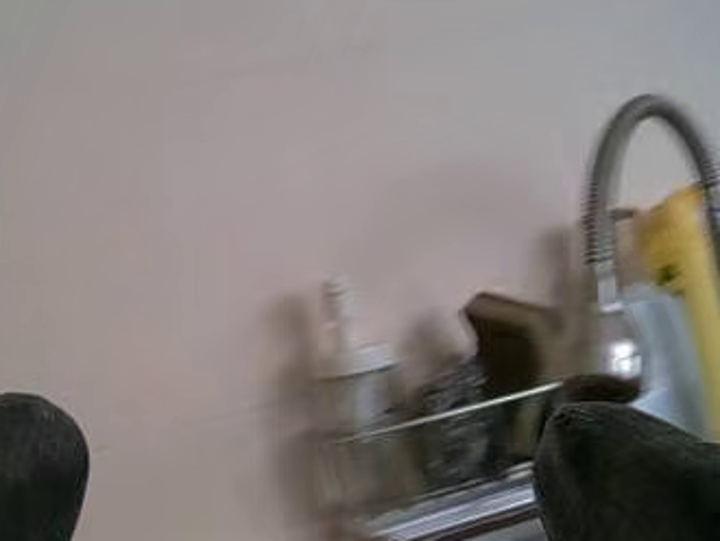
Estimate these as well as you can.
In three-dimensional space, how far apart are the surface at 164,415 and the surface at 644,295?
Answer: Straight line: 32.7 cm.
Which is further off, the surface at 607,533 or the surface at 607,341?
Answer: Farther: the surface at 607,341
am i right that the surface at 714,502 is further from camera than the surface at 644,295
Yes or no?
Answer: No
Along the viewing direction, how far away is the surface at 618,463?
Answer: Looks like 8.8 cm.
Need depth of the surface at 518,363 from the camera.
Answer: Maybe 57.4 cm.
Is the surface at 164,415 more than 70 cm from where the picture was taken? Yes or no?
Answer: No
